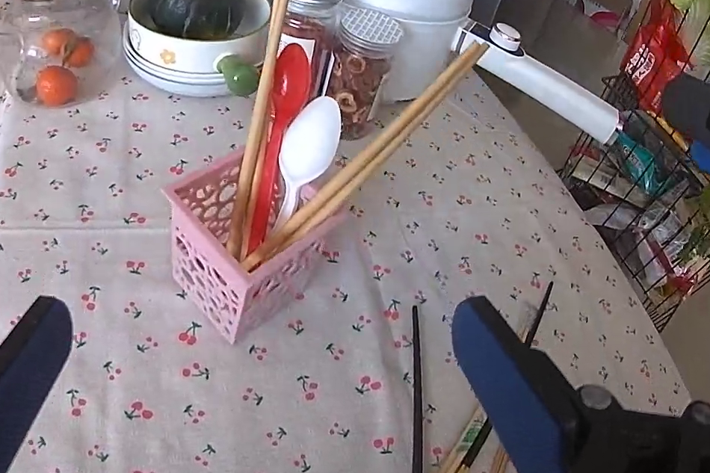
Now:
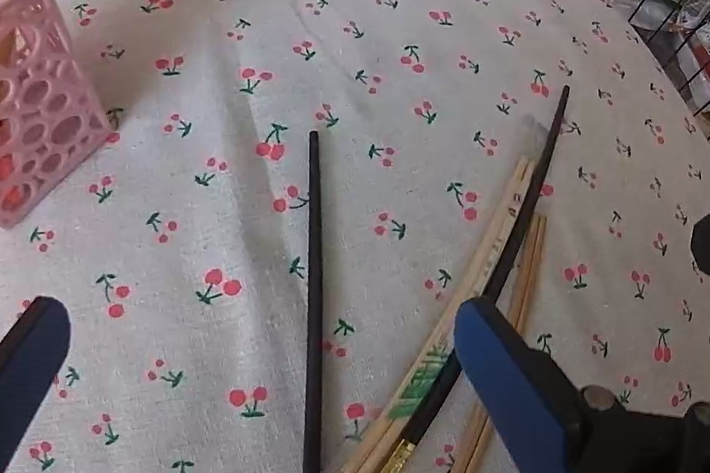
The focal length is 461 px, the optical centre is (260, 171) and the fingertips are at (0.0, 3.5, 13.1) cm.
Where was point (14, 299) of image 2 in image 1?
[240, 387]
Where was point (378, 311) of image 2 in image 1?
[448, 402]
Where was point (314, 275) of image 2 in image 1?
[416, 382]
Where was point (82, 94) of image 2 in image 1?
[306, 273]
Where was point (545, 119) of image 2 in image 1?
[536, 302]
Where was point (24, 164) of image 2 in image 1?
[264, 309]
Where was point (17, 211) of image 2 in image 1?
[244, 334]
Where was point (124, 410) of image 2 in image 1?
[314, 451]
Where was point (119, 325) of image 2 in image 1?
[311, 404]
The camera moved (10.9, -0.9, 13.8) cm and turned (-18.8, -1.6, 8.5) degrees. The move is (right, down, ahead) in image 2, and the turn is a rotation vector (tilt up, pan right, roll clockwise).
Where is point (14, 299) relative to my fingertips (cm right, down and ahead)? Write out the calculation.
Same point in image 1: (240, 387)
Lens distortion: too large to triangulate
Depth ≈ 16.4 cm
Right of the camera ≈ -10.0 cm
Down from the camera ≈ 5.2 cm
From the fingertips = (right, down, depth) - fingertips = (-10.0, 5.2, 16.4) - (0.0, 3.5, 13.1) = (-10.0, 1.7, 3.3) cm
Would the fingertips close on that exact spot? no
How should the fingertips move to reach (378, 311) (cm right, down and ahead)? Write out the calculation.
Same point in image 1: (448, 402)
Lens distortion: too large to triangulate
Depth ≈ 16.3 cm
Right of the camera ≈ 4.4 cm
Down from the camera ≈ 5.2 cm
From the fingertips = (right, down, depth) - fingertips = (4.4, 5.2, 16.3) - (0.0, 3.5, 13.1) = (4.4, 1.7, 3.2) cm
Would the fingertips close on that exact spot? no
